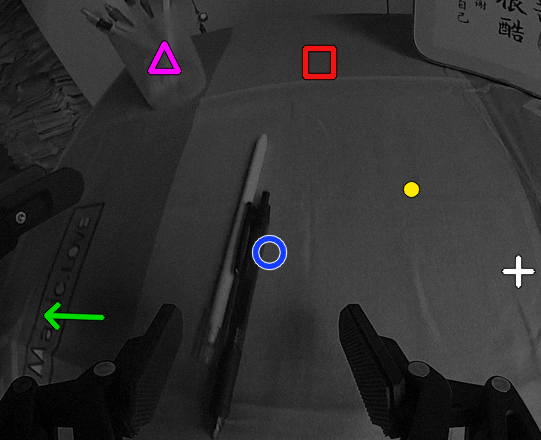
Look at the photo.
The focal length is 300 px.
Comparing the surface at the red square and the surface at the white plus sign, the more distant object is the surface at the red square.
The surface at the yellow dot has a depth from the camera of seventeen centimetres.
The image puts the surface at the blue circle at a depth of seventeen centimetres.
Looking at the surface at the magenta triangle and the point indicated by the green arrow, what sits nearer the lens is the point indicated by the green arrow.
